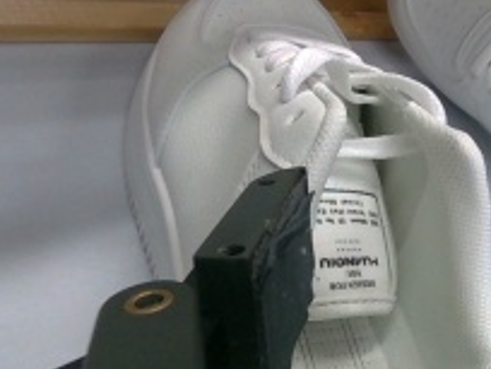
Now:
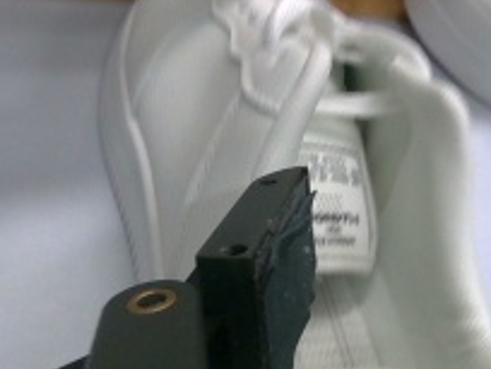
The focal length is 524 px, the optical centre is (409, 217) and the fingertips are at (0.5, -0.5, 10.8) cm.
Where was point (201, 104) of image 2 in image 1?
[222, 152]
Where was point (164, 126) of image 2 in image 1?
[187, 175]
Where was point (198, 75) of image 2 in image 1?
[219, 123]
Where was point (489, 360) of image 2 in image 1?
out of view
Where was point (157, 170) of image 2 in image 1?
[181, 216]
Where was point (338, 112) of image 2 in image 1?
[355, 154]
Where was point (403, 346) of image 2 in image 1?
out of view
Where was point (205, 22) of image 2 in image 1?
[224, 70]
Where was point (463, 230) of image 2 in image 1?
[480, 270]
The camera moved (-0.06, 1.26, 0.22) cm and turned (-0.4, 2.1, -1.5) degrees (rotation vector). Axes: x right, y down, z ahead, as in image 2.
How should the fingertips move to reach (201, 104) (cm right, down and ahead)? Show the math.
Same point in image 1: (222, 152)
Lens distortion: small
With the camera's turn undone = (222, 152) rotated by (0.4, -2.1, 1.5) degrees = (202, 142)
Shift in y = 142 - 104 = 38 px
Pixels from centre = 142 - 217 = -75 px
Depth = (focal length * move down - pixels from centre * move ahead) / shift = (524 * 1.26 - (-75) * 0.22) / 38 = (660.24 - (-16.5)) / 38 = 676.74 / 38 = 17.8 cm
Right of the camera = (x - centre x) * depth / focal length = (201 - 409) * 17.8 / 524 = -7.1 cm
Down from the camera = (y - centre y) * depth / focal length = (104 - 217) * 17.8 / 524 = -3.8 cm
From the fingertips = (right, down, depth) - fingertips = (-7.1, -3.8, 17.8) - (0.5, -0.5, 10.8) = (-7.6, -3.3, 7.0) cm
If I closed now, would that point be between the fingertips? no
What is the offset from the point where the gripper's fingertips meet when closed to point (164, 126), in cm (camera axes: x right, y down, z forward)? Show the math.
Same point in image 1: (187, 175)
Lens distortion: small
With the camera's turn undone = (187, 175) rotated by (0.4, -2.1, 1.5) degrees = (165, 164)
Shift in y = 164 - 126 = 38 px
Pixels from centre = 164 - 217 = -53 px
Depth = (focal length * move down - pixels from centre * move ahead) / shift = (524 * 1.26 - (-53) * 0.22) / 38 = (660.24 - (-11.66)) / 38 = 671.9 / 38 = 17.7 cm
Right of the camera = (x - centre x) * depth / focal length = (164 - 409) * 17.7 / 524 = -8.3 cm
Down from the camera = (y - centre y) * depth / focal length = (126 - 217) * 17.7 / 524 = -3.1 cm
From the fingertips = (right, down, depth) - fingertips = (-8.3, -3.1, 17.7) - (0.5, -0.5, 10.8) = (-8.8, -2.6, 6.9) cm
If I closed now, would that point be between the fingertips? no
